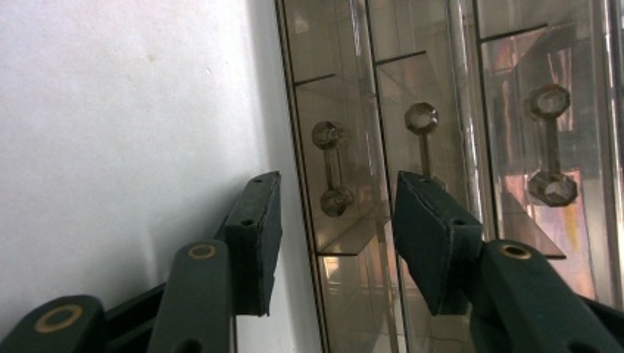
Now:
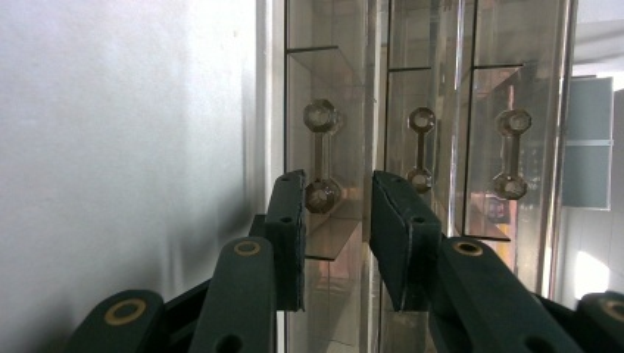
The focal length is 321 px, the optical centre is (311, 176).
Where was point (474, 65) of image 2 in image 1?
[480, 39]
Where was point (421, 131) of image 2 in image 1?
[422, 132]
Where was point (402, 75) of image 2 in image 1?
[390, 67]
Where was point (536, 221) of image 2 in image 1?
[599, 230]
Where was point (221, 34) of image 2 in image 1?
[126, 63]
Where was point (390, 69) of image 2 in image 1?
[377, 63]
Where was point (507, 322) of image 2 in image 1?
on the gripper
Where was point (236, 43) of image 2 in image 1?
[154, 69]
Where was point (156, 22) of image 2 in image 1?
out of view
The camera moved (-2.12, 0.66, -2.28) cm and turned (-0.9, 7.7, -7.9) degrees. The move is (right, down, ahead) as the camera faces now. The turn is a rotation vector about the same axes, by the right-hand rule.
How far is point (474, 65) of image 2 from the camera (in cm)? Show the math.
Match in image 1: (480, 39)
Lens distortion: small
Without the rotation = (480, 39) rotated by (0.9, -7.7, 7.9) degrees = (445, 62)
Parallax in x = 445 - 474 = -29 px
Pixels from centre = 445 - 311 = 134 px
Depth = (focal length * move right - pixels from centre * move ahead) / parallax = (321 * (-2.12) - 134 * (-2.28)) / (-29) = (-680.52 - (-305.52)) / (-29) = -375 / (-29) = 12.9 cm
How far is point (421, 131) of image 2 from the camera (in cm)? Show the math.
Match in image 1: (422, 132)
Lens distortion: small
Without the rotation = (422, 132) rotated by (0.9, -7.7, 7.9) degrees = (381, 141)
Parallax in x = 381 - 421 = -40 px
Pixels from centre = 381 - 311 = 70 px
Depth = (focal length * move right - pixels from centre * move ahead) / parallax = (321 * (-2.12) - 70 * (-2.28)) / (-40) = (-680.52 - (-159.6)) / (-40) = -520.92 / (-40) = 13.0 cm
